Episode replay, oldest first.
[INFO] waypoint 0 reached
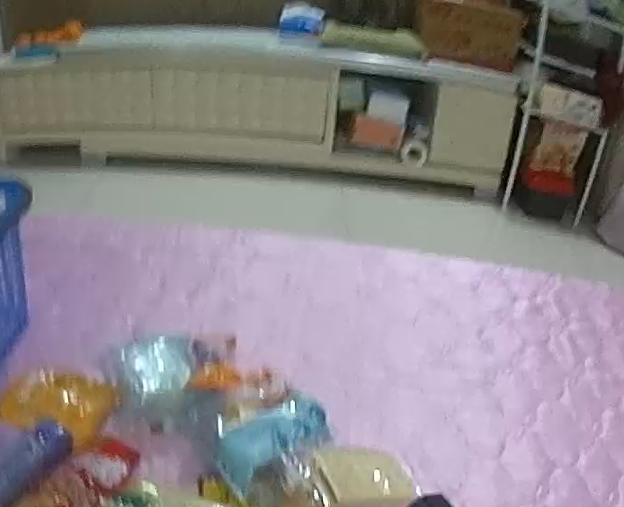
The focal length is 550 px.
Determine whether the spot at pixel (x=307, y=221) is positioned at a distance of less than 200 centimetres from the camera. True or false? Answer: true
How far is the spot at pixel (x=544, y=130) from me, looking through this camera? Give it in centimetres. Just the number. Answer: 163.9
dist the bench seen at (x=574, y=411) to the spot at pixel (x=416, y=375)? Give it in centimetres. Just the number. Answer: 15.2
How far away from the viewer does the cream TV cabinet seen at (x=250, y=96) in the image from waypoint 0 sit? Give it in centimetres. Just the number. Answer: 164.3
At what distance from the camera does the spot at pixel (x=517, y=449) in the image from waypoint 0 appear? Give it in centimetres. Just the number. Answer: 39.9
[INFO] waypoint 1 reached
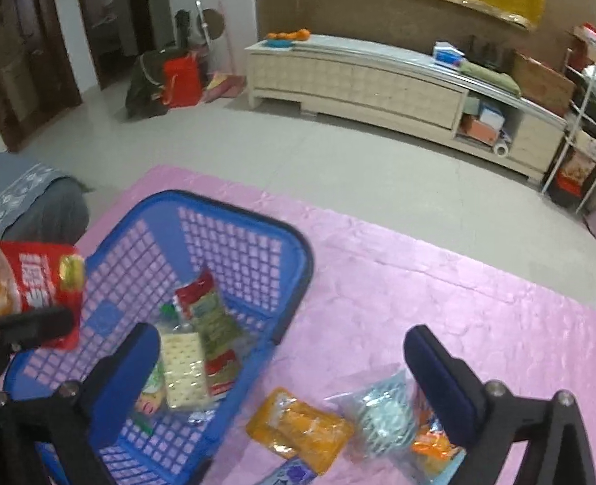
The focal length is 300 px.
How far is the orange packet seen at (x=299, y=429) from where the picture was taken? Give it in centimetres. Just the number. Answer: 23.6
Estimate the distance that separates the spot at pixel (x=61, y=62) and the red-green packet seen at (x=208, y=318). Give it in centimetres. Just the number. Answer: 282.9
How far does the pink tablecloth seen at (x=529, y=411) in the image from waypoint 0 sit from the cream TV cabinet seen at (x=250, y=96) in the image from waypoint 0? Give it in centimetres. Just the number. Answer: 140.0
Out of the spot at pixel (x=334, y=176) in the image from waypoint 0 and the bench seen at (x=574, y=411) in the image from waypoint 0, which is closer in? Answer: bench seen at (x=574, y=411) in the image from waypoint 0
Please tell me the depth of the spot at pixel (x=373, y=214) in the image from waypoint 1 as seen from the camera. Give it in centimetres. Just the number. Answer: 105.2
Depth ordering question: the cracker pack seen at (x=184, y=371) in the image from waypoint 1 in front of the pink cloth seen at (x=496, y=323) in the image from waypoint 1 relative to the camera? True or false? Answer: true
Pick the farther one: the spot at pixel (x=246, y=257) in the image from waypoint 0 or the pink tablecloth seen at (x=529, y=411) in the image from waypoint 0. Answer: spot at pixel (x=246, y=257) in the image from waypoint 0
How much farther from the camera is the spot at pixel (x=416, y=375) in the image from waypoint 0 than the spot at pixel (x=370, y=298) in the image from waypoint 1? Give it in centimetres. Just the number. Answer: 11.9
